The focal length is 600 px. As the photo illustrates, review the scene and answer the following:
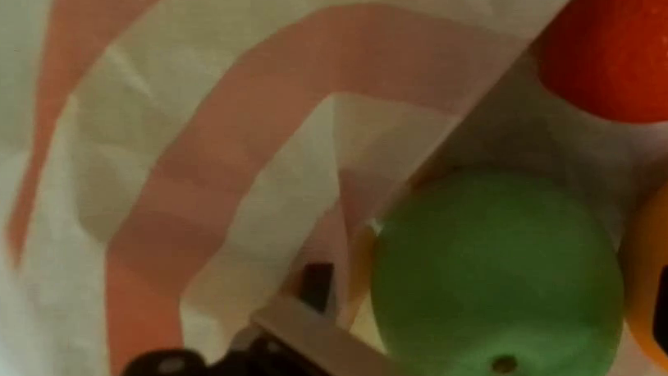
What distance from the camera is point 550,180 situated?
0.675 feet

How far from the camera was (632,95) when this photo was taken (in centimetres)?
16.0

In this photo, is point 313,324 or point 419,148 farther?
point 419,148

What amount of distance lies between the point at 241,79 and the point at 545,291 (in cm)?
10.6

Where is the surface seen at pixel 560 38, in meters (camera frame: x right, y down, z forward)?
(0.064, -0.042, 0.167)

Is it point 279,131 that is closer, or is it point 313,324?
point 313,324

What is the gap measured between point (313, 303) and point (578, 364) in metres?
0.085

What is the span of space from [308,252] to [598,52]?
0.100 m

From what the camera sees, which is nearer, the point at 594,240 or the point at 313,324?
the point at 313,324

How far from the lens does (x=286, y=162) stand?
0.604 feet

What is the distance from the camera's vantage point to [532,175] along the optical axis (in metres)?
0.192

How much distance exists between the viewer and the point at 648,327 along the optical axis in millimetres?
178

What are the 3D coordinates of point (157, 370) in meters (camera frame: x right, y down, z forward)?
(-0.029, 0.031, 0.103)

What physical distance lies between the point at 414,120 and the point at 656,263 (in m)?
0.087

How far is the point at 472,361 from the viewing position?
168 millimetres

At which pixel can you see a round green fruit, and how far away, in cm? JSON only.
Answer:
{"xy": [496, 256], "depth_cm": 16.8}

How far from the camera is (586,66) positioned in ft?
0.534

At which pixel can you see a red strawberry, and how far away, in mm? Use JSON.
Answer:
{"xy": [629, 43], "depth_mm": 154}

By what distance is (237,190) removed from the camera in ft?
0.605
